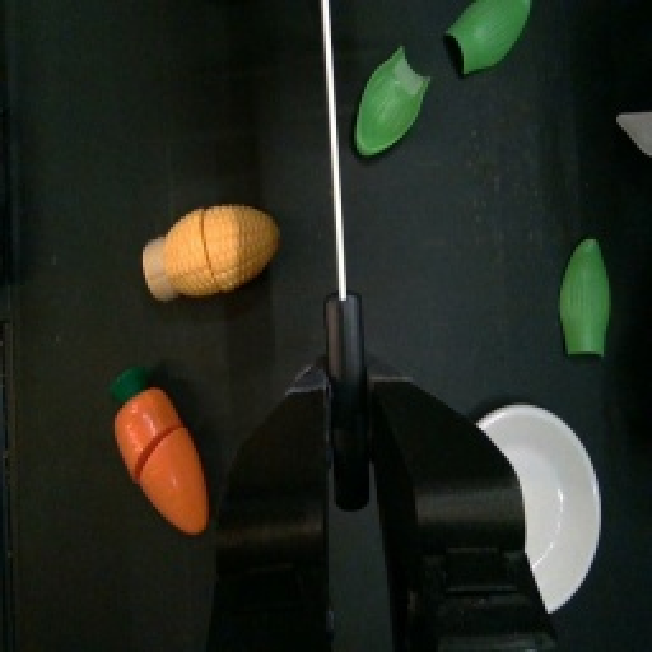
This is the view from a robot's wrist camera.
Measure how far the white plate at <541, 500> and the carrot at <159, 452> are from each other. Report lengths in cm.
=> 23.0
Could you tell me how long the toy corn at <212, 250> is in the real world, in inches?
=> 3.0
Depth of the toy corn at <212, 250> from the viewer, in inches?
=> 8.5
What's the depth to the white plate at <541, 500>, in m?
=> 0.248
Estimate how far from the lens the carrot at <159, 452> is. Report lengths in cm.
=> 21.7
